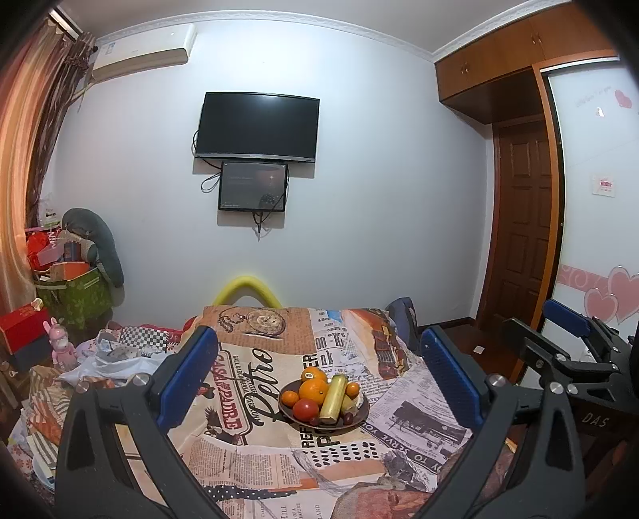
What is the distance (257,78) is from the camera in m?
1.26

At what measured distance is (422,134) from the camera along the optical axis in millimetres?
1635

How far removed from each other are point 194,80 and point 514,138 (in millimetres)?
2605

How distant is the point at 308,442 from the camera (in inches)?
14.09

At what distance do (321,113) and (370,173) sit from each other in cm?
53.4

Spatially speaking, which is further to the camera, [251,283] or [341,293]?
[341,293]

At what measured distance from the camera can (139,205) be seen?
121.5cm

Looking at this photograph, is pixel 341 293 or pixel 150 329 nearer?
pixel 150 329

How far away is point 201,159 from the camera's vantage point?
1289 millimetres

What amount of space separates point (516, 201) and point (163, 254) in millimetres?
2749

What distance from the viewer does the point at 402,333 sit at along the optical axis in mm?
1568

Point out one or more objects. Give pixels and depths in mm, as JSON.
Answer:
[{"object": "dark plate", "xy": [357, 417], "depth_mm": 416}, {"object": "counter", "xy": [248, 458], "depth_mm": 297}, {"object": "red tomato", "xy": [305, 409], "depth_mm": 393}]

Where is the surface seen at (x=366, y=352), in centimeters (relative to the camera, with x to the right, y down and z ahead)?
(13.2, 27.7, 66.7)

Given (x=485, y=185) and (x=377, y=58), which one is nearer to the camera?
(x=377, y=58)

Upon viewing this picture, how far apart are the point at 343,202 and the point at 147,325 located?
132.6 centimetres

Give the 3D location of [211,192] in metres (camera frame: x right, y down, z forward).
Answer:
(-0.661, -0.393, 1.343)

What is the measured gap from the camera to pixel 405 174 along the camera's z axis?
1654mm

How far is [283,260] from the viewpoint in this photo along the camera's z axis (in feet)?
5.05
